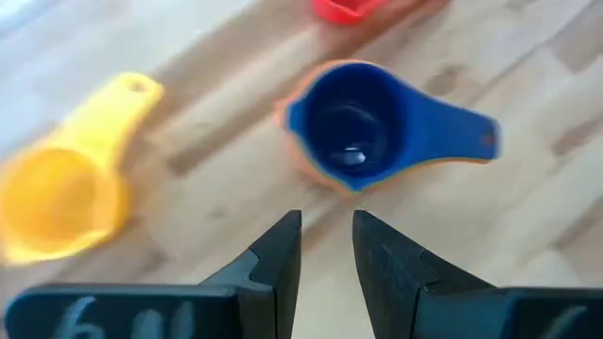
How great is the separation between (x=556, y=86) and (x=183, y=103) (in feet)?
1.06

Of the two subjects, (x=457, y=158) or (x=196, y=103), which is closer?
(x=457, y=158)

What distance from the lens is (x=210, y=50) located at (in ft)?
0.83

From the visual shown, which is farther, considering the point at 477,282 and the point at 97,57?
the point at 97,57

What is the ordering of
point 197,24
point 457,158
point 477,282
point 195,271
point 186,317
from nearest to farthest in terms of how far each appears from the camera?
point 186,317
point 477,282
point 457,158
point 195,271
point 197,24

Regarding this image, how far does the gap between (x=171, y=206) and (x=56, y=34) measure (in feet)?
0.57

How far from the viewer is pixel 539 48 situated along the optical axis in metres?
0.27

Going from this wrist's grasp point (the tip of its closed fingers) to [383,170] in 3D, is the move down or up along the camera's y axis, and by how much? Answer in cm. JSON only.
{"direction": "up", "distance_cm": 2.0}

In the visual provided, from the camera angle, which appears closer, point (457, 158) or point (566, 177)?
point (457, 158)

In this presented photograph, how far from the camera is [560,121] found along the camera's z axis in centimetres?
26.2

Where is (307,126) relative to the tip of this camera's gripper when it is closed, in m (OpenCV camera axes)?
(-0.008, -0.047, 0.078)

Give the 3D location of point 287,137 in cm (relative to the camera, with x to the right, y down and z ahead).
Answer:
(-1.3, -2.7, 24.6)

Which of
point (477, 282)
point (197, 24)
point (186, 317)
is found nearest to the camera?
point (186, 317)

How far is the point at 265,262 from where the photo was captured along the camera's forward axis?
0.07 meters

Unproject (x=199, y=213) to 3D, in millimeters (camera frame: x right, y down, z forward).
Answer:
(-80, 32, 234)

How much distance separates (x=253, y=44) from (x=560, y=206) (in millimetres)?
290

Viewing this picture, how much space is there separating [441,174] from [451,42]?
4.66 inches

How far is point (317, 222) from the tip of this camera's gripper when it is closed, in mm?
131

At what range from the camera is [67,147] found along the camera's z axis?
0.20m

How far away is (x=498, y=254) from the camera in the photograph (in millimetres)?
243

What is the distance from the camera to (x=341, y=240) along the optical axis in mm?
238

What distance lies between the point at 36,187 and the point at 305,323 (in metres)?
0.21

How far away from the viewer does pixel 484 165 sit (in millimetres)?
253

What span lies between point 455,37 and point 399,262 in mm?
268

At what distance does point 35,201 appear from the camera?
0.680 feet

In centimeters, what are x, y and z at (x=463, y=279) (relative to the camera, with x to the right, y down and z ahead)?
(3.2, 2.2, 6.1)

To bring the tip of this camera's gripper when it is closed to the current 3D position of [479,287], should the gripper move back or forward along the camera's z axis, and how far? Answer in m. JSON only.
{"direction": "back", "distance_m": 0.050}
